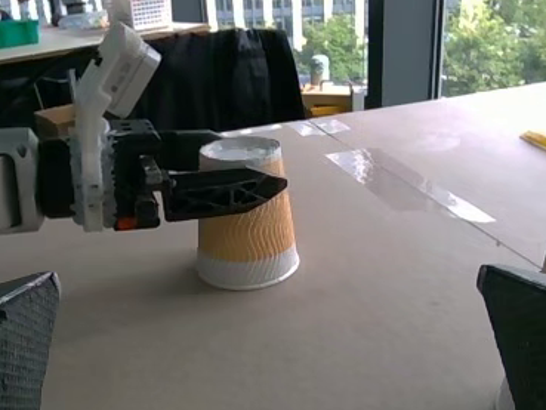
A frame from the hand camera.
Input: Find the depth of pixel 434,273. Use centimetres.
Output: 38.9 centimetres
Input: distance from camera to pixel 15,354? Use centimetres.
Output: 7.8 centimetres
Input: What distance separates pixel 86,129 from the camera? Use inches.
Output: 12.3 inches
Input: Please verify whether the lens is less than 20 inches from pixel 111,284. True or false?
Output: true
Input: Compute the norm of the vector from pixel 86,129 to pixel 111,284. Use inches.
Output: 5.1 inches
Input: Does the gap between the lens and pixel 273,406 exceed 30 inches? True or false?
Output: false
